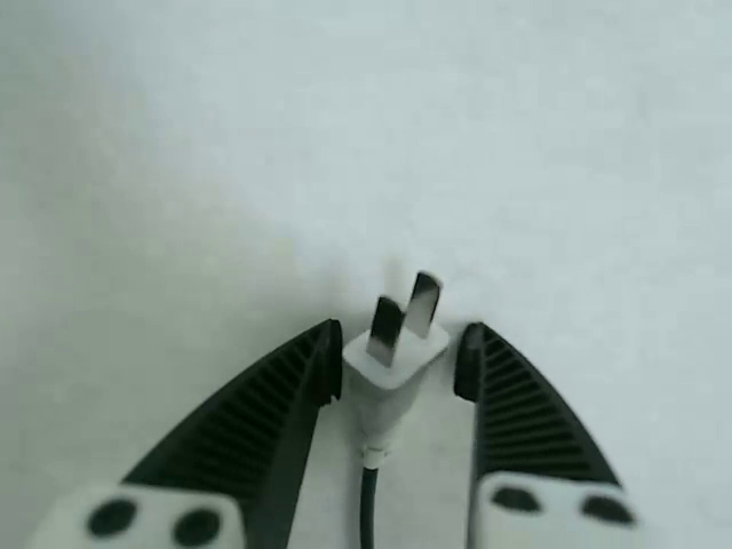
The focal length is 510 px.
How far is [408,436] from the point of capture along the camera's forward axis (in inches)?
5.64

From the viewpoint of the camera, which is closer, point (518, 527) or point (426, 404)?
point (518, 527)

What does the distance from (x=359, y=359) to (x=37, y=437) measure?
0.102 meters

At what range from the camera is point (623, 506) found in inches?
2.90

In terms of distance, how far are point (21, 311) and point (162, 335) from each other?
0.122 feet

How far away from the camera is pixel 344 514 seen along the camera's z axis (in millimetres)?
152

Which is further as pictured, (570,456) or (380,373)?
(380,373)

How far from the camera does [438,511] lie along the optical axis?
5.95 inches

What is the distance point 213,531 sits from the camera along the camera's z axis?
71mm

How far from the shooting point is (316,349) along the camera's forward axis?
117mm

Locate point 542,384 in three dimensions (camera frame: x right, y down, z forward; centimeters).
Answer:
(3.3, 2.2, 10.2)

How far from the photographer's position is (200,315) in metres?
0.138

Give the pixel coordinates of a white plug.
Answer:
(394, 364)

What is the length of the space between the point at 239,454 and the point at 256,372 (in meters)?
0.022

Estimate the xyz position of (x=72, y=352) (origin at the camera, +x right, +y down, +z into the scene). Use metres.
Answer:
(-0.082, 0.021, 0.140)

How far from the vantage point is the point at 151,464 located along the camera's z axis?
0.285ft

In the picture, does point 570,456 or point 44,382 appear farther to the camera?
point 44,382

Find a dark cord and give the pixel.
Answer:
[366,510]

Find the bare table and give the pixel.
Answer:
(538, 137)
